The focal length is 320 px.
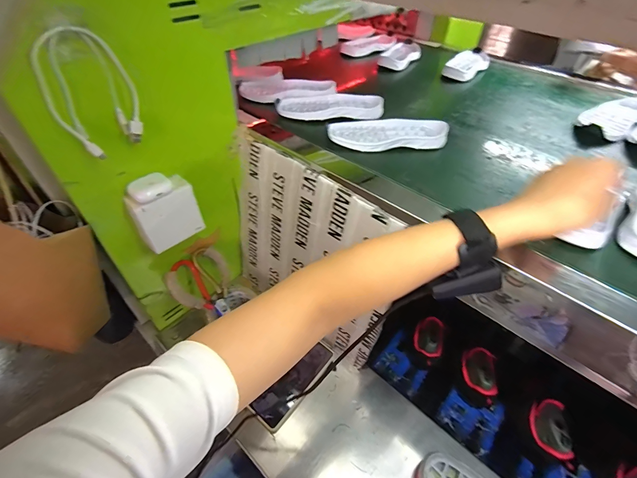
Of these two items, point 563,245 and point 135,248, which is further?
point 135,248

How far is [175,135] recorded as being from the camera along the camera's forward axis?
47.4cm

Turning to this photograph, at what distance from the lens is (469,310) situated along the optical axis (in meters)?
0.747

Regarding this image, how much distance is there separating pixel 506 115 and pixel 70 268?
0.777 metres

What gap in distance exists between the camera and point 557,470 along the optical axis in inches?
20.80

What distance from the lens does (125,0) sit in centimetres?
34.1

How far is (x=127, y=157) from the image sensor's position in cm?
43.7

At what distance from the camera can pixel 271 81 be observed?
2.267ft

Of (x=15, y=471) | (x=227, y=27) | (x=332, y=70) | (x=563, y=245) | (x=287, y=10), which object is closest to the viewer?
(x=15, y=471)

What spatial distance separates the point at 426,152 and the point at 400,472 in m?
0.500

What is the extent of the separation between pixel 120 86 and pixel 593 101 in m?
0.862

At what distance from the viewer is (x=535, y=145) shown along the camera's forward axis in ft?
1.777

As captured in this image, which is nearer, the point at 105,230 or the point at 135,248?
the point at 105,230

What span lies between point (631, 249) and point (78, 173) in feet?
2.162

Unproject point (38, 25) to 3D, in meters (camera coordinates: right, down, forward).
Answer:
(-0.263, -0.200, 0.302)

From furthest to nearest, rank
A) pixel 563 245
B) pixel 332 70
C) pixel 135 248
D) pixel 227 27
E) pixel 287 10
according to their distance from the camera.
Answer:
1. pixel 332 70
2. pixel 135 248
3. pixel 287 10
4. pixel 227 27
5. pixel 563 245

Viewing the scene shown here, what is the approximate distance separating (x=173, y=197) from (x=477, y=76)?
0.755 metres

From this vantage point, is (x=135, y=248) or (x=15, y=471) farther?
(x=135, y=248)

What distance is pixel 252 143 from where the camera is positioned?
53.4cm

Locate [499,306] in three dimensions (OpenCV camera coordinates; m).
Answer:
(0.413, 0.154, 0.733)

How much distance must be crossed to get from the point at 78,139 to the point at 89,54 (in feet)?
0.315

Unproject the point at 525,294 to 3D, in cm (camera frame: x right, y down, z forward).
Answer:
(44.8, 12.1, 69.5)

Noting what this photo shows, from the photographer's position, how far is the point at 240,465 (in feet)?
1.915
